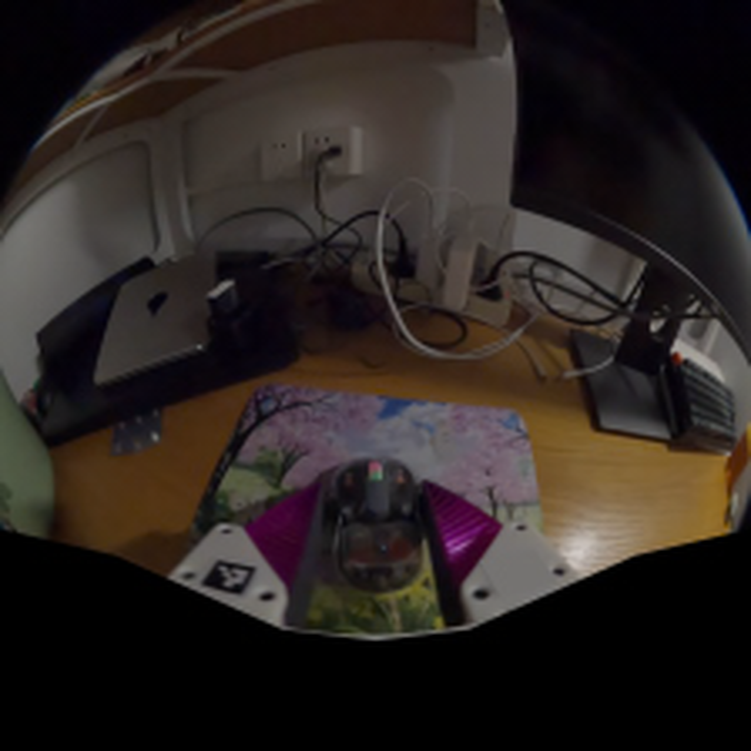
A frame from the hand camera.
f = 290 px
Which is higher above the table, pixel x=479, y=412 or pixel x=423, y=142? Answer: It's pixel x=423, y=142.
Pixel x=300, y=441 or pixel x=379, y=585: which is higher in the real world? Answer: It's pixel x=379, y=585.
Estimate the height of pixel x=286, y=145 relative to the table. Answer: It's 9.3 inches up.
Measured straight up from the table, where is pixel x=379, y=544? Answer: It's 1.5 inches up.
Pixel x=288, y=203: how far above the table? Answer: Its height is 4.6 inches.
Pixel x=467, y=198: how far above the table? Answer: Its height is 6.0 inches.
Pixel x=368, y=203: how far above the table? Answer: Its height is 4.6 inches.
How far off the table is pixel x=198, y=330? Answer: It's 1.9 inches up.
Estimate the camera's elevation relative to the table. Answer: The camera is at 8.2 inches.
